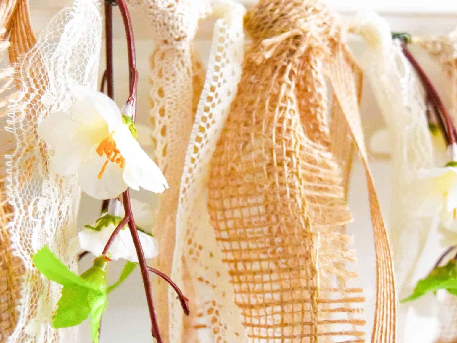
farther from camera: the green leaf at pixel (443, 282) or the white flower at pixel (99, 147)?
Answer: Looks like the green leaf.
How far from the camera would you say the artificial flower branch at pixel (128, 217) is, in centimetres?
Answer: About 23.7 centimetres.
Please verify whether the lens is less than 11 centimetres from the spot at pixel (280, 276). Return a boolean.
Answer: False
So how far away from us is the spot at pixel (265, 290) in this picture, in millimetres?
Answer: I'd estimate 260 millimetres.
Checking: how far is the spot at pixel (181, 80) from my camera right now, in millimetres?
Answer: Maybe 269 millimetres.
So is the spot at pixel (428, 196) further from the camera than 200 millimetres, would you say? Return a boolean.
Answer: True
